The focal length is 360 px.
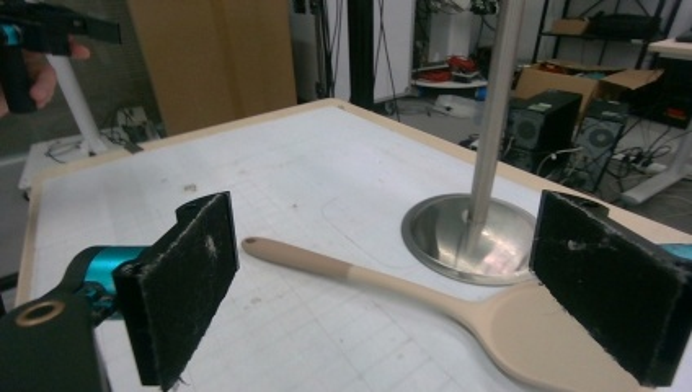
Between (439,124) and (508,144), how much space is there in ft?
2.594

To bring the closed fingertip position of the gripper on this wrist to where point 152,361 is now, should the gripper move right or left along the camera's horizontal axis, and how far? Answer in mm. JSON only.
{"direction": "left", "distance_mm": 41}

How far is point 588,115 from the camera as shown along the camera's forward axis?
1473 millimetres

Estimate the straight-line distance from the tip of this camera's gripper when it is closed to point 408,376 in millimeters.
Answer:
170

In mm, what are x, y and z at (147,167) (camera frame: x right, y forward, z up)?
(-298, 532, 42)

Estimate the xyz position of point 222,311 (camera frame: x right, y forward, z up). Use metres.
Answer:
(-0.100, 0.288, -0.094)

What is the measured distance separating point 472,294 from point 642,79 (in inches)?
101.33

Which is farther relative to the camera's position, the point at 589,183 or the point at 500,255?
the point at 589,183

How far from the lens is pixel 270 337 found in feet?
0.870

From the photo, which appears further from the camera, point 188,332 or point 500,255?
point 500,255

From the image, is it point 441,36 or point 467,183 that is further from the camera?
point 441,36

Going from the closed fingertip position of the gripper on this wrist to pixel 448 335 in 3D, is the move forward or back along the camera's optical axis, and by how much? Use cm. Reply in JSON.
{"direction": "forward", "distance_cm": 14.8}

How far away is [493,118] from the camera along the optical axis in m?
0.294

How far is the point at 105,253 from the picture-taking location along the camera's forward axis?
71 millimetres

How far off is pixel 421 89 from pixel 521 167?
1.509 metres

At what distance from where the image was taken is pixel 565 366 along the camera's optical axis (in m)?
0.236

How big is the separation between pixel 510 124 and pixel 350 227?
147.4 centimetres

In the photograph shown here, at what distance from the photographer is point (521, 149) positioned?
160.4 cm

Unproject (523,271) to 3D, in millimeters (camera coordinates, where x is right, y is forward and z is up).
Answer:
(153, 306, -66)

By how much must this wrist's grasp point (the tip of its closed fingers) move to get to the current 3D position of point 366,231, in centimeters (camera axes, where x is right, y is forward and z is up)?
(1.3, 26.0, -3.1)

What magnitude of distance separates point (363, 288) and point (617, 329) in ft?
0.815

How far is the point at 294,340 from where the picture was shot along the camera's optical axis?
26.2 cm

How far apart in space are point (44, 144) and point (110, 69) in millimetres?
602

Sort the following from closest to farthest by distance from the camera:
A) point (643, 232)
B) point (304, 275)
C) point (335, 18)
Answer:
point (304, 275), point (643, 232), point (335, 18)

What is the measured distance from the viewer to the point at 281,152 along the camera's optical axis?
1.823 ft

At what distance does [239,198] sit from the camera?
44.2 cm

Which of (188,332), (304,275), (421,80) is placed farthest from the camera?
(421,80)
